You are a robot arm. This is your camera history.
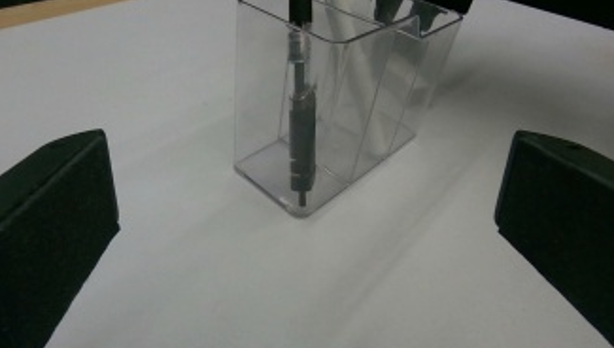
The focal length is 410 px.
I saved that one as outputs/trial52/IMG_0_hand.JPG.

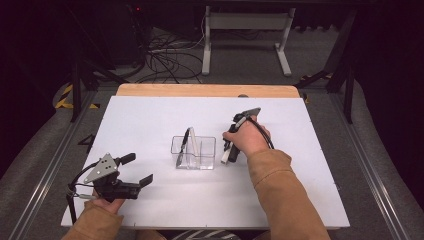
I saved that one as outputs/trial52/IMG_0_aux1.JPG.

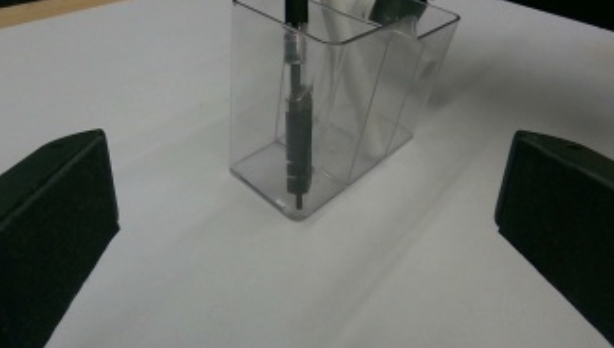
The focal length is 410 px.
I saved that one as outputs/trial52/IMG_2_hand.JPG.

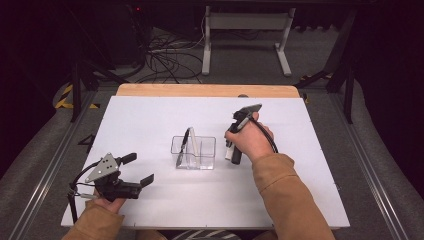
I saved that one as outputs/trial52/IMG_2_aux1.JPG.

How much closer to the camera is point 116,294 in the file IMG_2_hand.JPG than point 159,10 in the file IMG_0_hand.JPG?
236 millimeters.
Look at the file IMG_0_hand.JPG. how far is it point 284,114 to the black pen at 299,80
22 millimeters.
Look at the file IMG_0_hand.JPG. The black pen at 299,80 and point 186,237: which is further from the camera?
Point 186,237.
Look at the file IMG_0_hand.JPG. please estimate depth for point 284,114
191 millimeters.
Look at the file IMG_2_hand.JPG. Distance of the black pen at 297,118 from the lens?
184 millimeters.
